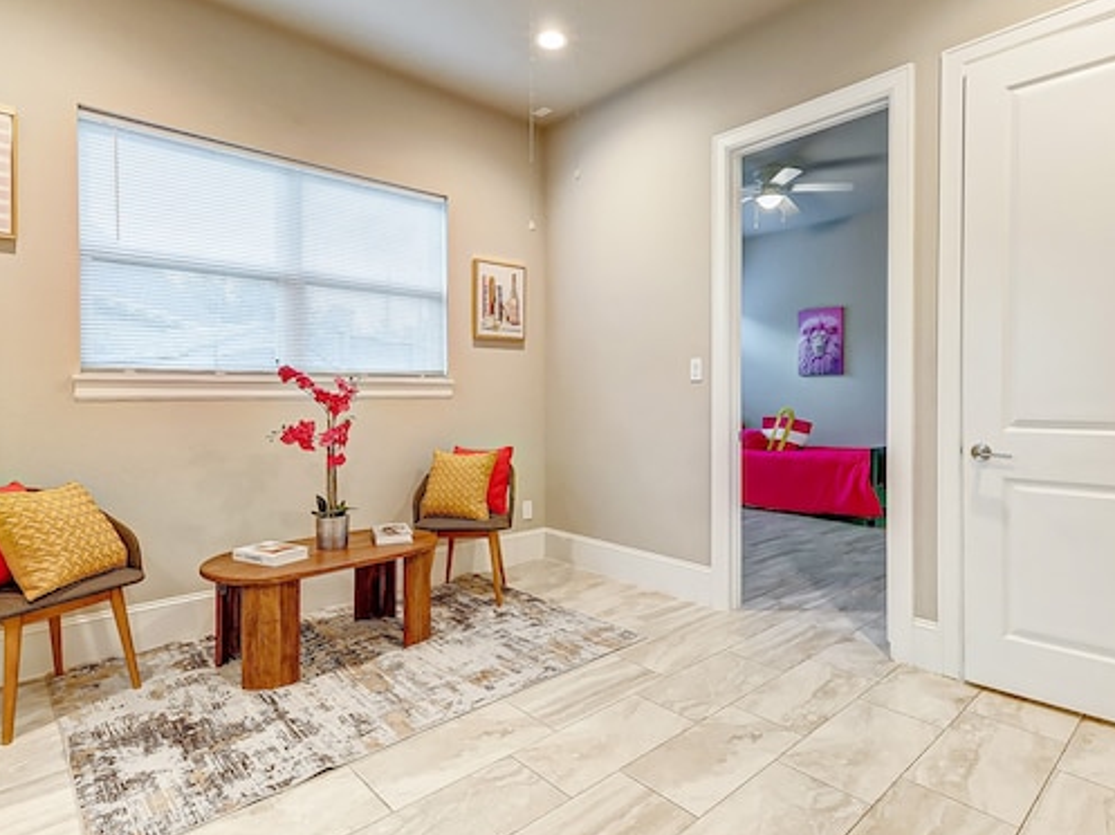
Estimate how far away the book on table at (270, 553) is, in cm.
260.0
